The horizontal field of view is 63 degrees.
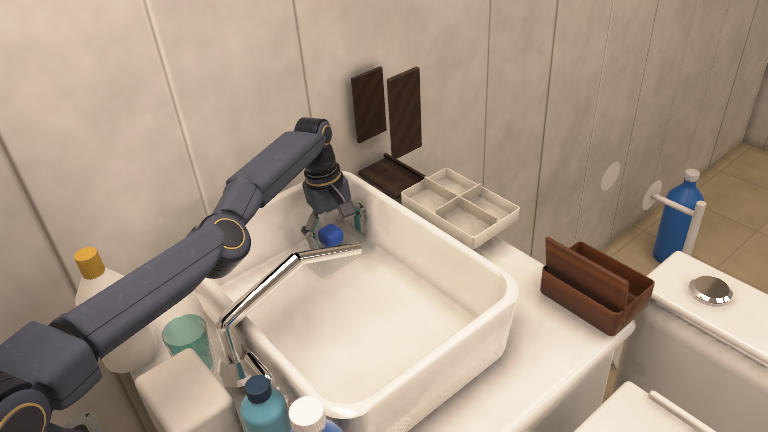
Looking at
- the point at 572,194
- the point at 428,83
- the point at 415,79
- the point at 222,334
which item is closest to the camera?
the point at 222,334

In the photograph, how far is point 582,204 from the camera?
2155mm

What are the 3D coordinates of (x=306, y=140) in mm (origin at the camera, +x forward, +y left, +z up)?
(996, 122, 119)

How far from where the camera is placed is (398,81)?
1.14m

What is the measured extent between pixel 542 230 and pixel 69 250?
145.0cm

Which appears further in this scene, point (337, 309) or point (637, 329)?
point (637, 329)

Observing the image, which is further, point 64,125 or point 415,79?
point 415,79

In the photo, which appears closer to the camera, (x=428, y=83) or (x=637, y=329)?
(x=637, y=329)

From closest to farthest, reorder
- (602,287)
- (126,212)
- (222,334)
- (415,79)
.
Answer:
(222,334) → (602,287) → (126,212) → (415,79)

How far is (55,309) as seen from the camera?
1043 mm

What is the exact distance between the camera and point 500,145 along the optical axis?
5.508ft

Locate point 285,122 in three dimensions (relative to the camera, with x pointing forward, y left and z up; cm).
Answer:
(118.3, 18.4, 17.5)

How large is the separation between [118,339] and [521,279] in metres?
0.69

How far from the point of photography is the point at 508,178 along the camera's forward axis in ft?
5.83

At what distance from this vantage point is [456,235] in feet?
3.82

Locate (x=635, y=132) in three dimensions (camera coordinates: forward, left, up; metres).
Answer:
(2.179, -0.866, 0.288)

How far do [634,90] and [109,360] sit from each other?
173.9 cm

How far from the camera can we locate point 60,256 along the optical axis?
3.309 feet

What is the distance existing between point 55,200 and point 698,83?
7.267ft

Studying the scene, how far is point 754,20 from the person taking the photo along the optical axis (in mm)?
2430

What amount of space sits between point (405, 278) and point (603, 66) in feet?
3.56

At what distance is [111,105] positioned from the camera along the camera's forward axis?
3.137ft

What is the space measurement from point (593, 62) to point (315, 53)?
3.202 ft
